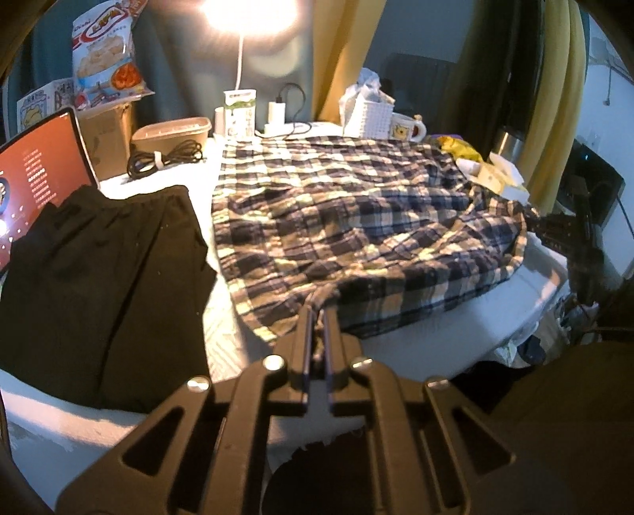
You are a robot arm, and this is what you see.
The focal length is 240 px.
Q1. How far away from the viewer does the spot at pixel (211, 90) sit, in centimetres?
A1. About 41.7 cm.

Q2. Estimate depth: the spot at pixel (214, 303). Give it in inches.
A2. 7.5 in or so.

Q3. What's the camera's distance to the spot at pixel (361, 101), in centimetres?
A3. Looks like 46.6 cm.

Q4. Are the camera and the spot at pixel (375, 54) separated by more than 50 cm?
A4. Yes.

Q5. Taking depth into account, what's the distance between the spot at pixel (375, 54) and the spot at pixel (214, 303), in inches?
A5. Roughly 43.6 in in a straight line.

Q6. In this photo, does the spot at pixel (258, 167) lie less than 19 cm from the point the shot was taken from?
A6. No.

